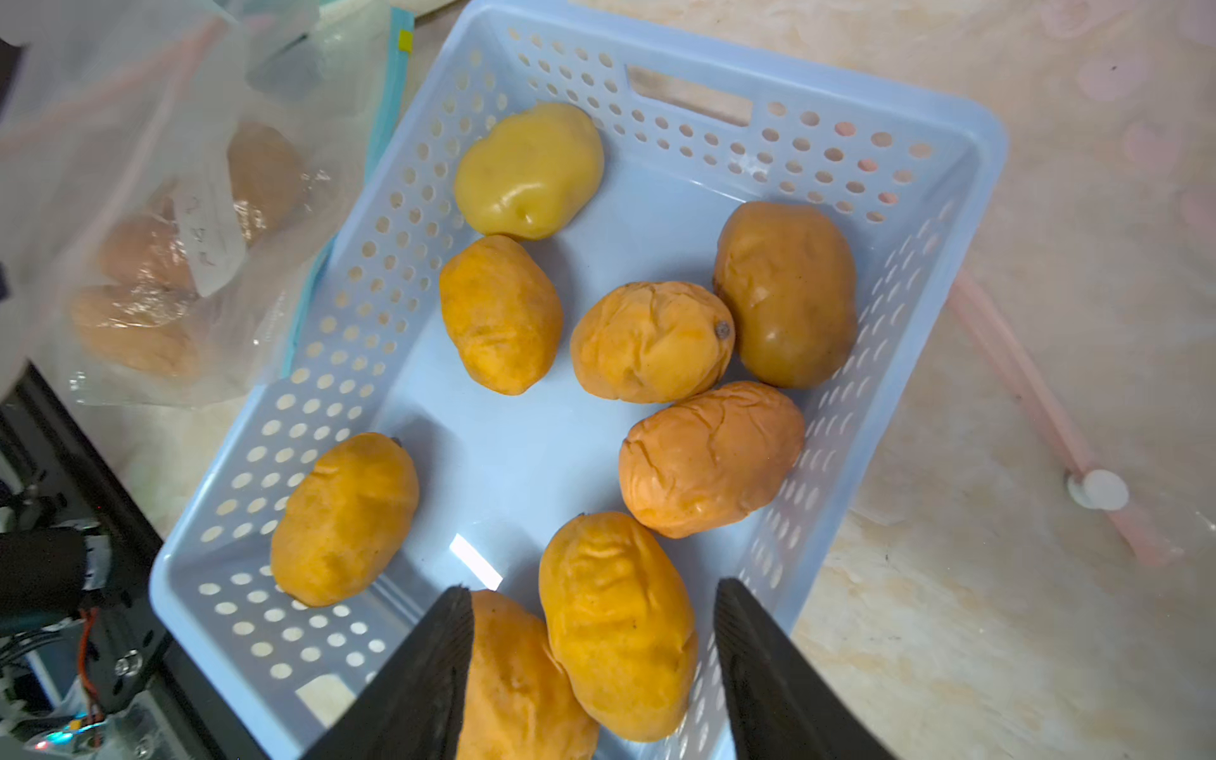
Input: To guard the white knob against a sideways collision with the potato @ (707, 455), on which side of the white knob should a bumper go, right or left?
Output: Left
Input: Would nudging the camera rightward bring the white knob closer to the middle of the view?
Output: Yes
